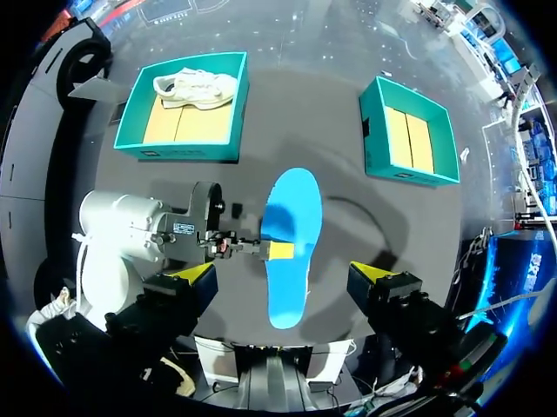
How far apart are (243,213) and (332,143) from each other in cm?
33.9

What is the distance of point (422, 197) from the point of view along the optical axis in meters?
0.560

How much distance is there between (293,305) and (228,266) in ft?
0.997

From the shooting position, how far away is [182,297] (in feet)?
0.208

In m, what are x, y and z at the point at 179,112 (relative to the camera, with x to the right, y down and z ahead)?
(-0.345, -0.294, 0.499)

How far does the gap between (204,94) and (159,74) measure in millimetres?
219

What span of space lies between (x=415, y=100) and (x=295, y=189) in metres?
0.611

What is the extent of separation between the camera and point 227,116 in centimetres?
51.2

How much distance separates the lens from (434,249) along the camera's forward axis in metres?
0.559

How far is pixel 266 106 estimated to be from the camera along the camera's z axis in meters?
0.529

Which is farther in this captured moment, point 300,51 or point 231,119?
point 300,51

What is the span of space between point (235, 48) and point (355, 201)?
0.735 meters

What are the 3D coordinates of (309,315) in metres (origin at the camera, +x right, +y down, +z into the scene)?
(0.087, 0.376, 0.509)

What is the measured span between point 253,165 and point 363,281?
0.470 metres

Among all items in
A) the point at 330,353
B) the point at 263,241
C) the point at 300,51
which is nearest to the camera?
the point at 263,241

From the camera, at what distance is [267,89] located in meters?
0.532

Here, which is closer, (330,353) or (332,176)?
(332,176)

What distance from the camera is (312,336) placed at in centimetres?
50.5

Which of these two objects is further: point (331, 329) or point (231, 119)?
point (331, 329)

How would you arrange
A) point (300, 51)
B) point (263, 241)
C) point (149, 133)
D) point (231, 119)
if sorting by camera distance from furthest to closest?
1. point (300, 51)
2. point (149, 133)
3. point (231, 119)
4. point (263, 241)

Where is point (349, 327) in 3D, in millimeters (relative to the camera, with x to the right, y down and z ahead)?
(241, 463, 516)

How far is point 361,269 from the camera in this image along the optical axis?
9.9 centimetres

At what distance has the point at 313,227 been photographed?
26.7 centimetres
